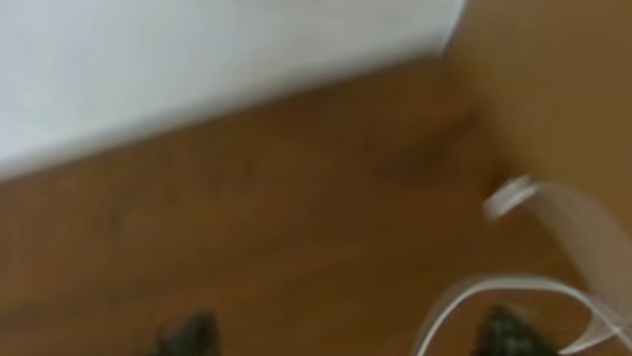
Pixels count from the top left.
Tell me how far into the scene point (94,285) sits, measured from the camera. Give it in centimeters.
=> Its depth is about 30.6 cm.
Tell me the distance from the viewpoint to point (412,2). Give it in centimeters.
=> The depth is 33.8 cm.
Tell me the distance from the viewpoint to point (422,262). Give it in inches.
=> Approximately 12.7 in.
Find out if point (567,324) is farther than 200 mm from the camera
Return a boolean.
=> True
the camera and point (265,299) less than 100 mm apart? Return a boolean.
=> False
